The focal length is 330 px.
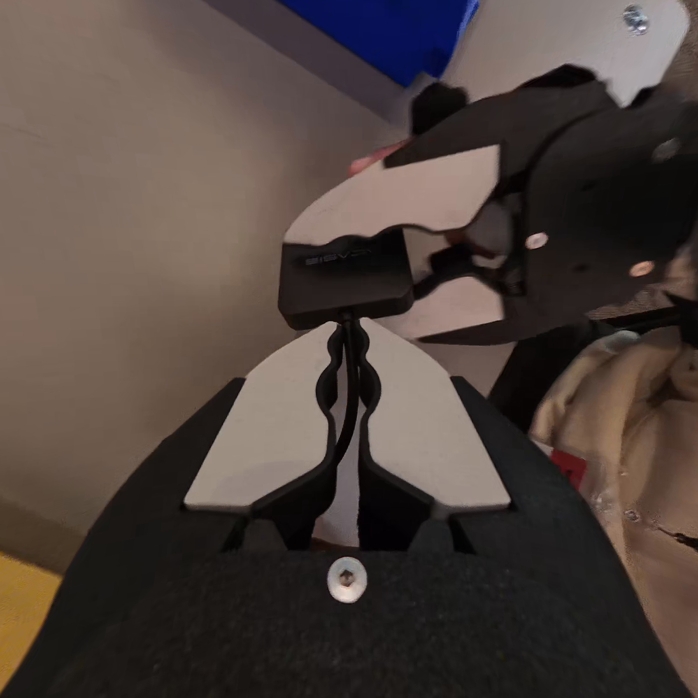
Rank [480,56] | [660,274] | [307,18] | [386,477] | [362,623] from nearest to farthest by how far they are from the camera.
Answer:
[362,623]
[386,477]
[660,274]
[307,18]
[480,56]

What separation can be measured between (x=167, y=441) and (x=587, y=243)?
15.3 centimetres

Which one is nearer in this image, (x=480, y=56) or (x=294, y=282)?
(x=294, y=282)

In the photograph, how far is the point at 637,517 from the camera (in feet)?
0.973

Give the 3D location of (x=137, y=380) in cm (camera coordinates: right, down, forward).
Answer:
(-15.0, 2.2, 23.6)

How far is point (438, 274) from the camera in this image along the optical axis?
6.14 inches

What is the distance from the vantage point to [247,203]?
0.262m

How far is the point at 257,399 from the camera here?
8.7 cm

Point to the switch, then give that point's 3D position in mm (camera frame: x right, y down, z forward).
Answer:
[344,279], at (-2, -31, 148)

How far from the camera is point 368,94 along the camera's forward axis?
292 mm

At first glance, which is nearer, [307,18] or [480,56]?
[307,18]

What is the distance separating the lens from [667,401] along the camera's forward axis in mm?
347

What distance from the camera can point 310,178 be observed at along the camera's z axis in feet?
0.903

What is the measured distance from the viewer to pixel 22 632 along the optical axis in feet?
0.549

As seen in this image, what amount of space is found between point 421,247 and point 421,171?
18.0 centimetres

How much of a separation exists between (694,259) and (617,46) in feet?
1.449

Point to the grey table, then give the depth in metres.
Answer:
[107, 210], 0.238 metres

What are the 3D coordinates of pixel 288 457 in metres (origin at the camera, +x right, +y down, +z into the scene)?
(-0.013, 0.023, 0.072)

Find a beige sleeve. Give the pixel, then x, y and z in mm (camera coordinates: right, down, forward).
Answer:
(620, 445), at (265, 94, 322)

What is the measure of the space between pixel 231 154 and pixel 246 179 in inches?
0.88
